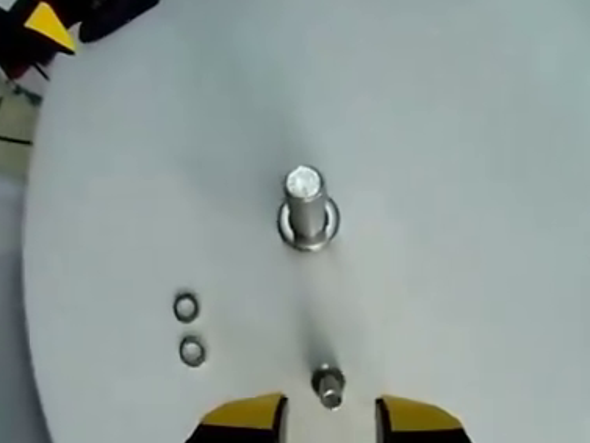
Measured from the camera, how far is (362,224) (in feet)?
0.684

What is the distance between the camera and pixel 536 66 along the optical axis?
0.835 ft

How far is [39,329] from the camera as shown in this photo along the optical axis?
200 millimetres

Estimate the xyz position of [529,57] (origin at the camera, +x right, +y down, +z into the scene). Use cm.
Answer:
(24.5, -18.6, 25.9)

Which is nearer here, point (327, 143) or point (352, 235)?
point (352, 235)

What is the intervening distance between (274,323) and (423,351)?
0.093 metres

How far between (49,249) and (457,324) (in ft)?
1.026

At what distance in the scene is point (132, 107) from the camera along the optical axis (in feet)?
0.847

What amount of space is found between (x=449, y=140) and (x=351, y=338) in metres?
0.161

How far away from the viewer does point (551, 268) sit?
18.9 centimetres

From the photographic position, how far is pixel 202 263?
207mm

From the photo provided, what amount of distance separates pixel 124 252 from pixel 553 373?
1.047 feet

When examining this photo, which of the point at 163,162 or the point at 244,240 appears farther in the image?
the point at 163,162

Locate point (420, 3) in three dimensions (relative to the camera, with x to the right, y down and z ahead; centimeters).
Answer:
(12.9, -24.1, 28.6)

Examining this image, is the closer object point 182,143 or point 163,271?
point 163,271

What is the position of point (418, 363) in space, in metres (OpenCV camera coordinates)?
(0.074, 0.085, 0.178)

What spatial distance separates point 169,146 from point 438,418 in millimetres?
242

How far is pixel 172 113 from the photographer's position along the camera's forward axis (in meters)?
0.250

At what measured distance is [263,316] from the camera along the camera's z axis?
0.194 meters

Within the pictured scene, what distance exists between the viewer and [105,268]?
0.211m

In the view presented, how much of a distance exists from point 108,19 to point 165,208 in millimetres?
273
